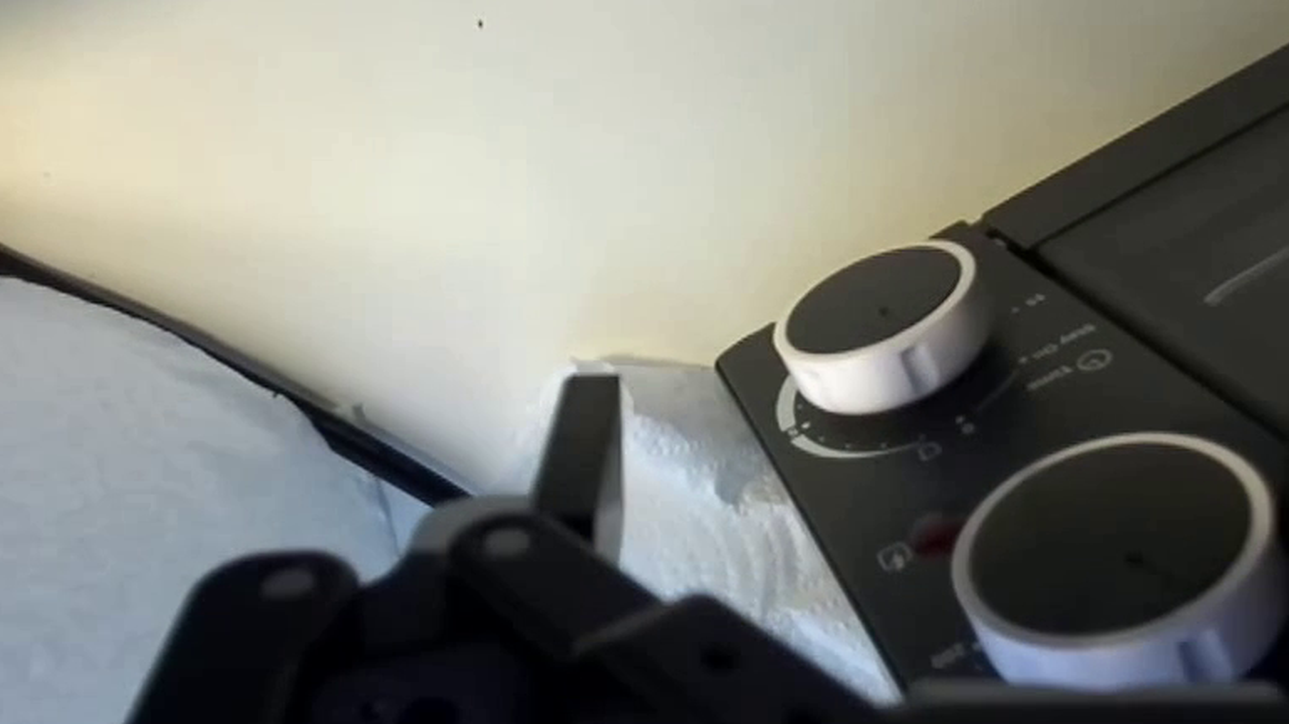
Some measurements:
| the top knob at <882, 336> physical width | 1.5 in |
